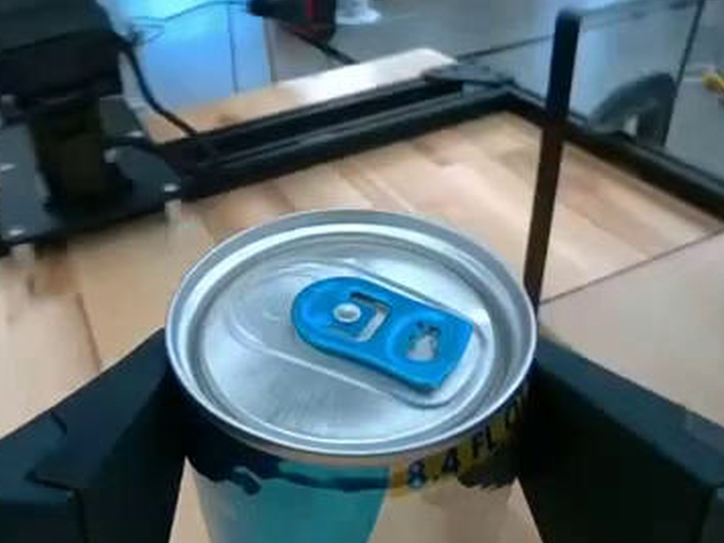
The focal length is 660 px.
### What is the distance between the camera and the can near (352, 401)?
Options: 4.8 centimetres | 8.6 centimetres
8.6 centimetres

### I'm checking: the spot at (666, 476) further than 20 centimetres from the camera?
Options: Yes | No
No

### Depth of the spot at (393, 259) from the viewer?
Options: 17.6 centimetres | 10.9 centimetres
10.9 centimetres

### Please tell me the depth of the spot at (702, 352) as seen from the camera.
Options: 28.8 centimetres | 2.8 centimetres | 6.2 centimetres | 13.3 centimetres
28.8 centimetres

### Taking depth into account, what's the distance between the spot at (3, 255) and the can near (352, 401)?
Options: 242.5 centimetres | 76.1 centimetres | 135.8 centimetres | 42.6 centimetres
42.6 centimetres

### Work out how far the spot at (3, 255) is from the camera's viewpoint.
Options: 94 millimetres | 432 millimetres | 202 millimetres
432 millimetres

